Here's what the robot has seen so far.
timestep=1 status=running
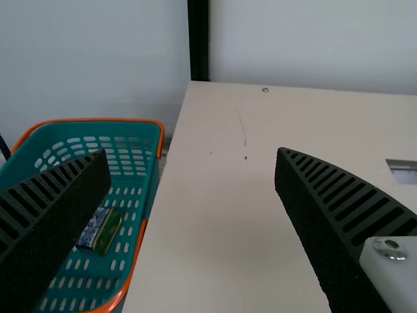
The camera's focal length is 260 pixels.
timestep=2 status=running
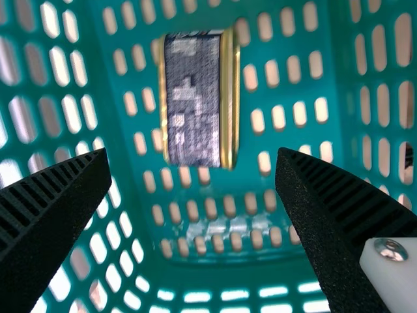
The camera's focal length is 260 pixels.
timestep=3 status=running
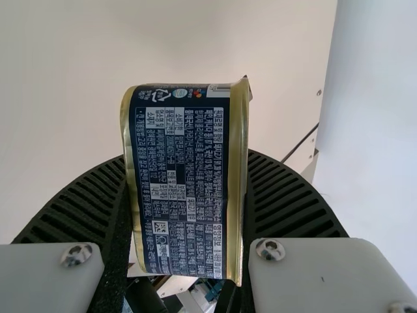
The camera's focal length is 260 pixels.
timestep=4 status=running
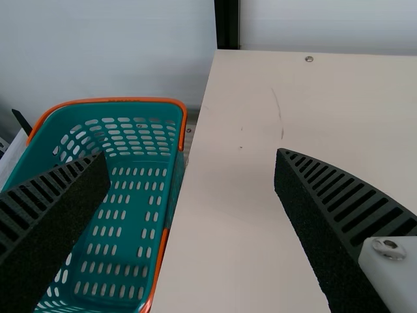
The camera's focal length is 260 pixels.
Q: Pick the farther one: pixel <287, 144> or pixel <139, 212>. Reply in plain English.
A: Between pixel <139, 212> and pixel <287, 144>, the one that lies farther from the camera is pixel <139, 212>.
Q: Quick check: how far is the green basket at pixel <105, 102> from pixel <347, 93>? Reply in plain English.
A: The actual distance between the green basket at pixel <105, 102> and pixel <347, 93> is close to 42.3 centimetres.
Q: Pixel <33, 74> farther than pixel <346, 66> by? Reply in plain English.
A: The camera's distance to pixel <33, 74> is greater than its distance to pixel <346, 66> by 20.1 centimetres.
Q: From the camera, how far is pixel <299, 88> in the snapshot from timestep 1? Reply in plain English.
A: Seen from the camera, pixel <299, 88> in the snapshot from timestep 1 lies at a depth of 59.1 centimetres.
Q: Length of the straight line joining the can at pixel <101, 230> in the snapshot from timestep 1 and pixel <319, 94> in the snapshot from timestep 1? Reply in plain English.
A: As the crow flies, the can at pixel <101, 230> in the snapshot from timestep 1 to pixel <319, 94> in the snapshot from timestep 1 is 54.4 centimetres.
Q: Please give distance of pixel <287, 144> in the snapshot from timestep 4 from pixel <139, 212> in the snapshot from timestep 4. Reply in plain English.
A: Between pixel <287, 144> in the snapshot from timestep 4 and pixel <139, 212> in the snapshot from timestep 4, the distance is 30.5 centimetres.
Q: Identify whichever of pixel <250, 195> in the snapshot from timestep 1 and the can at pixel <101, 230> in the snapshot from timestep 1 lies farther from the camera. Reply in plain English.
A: Of pixel <250, 195> in the snapshot from timestep 1 and the can at pixel <101, 230> in the snapshot from timestep 1, the more remote from the camera is the can at pixel <101, 230> in the snapshot from timestep 1.
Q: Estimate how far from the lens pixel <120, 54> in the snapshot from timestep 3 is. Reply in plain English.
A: The distance from the camera to pixel <120, 54> in the snapshot from timestep 3 is 19.2 centimetres.
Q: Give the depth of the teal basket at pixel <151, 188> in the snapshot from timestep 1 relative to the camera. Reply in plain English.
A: The camera is separated from the teal basket at pixel <151, 188> in the snapshot from timestep 1 by 42.3 centimetres.
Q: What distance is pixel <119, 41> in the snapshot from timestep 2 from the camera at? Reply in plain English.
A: The distance between the lens and pixel <119, 41> in the snapshot from timestep 2 is 20.1 centimetres.
